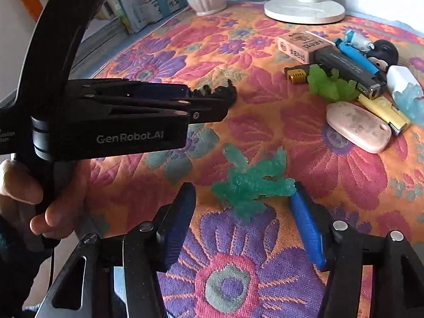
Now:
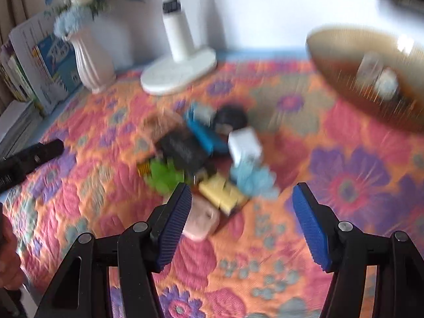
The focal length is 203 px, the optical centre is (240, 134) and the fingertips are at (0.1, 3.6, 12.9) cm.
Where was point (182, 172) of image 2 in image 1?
[354, 82]
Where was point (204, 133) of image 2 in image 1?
[363, 58]
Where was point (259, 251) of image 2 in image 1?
[422, 176]
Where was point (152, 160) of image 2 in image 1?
[311, 68]
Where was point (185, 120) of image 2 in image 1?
[336, 45]
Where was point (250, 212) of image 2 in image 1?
[410, 139]
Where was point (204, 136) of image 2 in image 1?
[364, 60]
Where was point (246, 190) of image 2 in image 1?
[411, 116]
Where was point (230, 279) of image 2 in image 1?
[399, 200]
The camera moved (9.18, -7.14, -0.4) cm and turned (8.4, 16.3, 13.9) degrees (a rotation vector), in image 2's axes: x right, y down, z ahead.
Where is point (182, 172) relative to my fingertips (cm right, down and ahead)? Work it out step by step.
In image 1: (354, 82)
Lens distortion: too large to triangulate
Depth ≈ 17.7 cm
Right of the camera ≈ -5.2 cm
Down from the camera ≈ 3.5 cm
Offset = (right, down, depth) - fingertips = (-5.2, 3.5, 17.7) - (0.1, 3.6, 12.9) = (-5.3, -0.1, 4.8) cm
If I closed now, would that point be between the fingertips? no
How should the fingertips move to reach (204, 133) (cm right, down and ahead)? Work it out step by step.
In image 1: (363, 58)
Lens distortion: too large to triangulate
Depth ≈ 20.7 cm
Right of the camera = (x - centre x) · depth / focal length = (204 - 240) · 20.7 / 203 = -3.7 cm
Down from the camera = (y - centre y) · depth / focal length = (133 - 134) · 20.7 / 203 = -0.1 cm
Offset = (right, down, depth) - fingertips = (-3.7, -0.1, 20.7) - (0.1, 3.6, 12.9) = (-3.8, -3.7, 7.8) cm
If I closed now, would that point be between the fingertips? no
